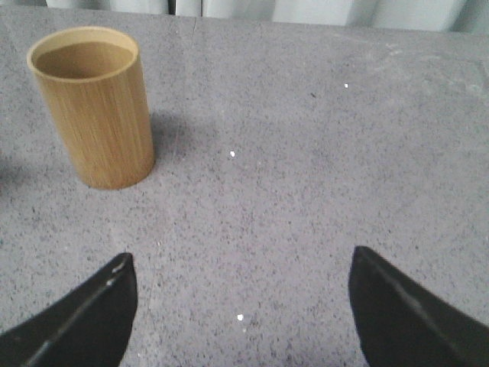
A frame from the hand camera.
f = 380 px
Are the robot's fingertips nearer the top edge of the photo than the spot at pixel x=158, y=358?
Yes.

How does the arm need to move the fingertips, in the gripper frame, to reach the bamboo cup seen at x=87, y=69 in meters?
You'd move 0.141 m to the left, 0.041 m up and 0.246 m forward.

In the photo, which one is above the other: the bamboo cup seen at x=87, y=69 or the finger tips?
In the photo, the bamboo cup seen at x=87, y=69 is above the finger tips.

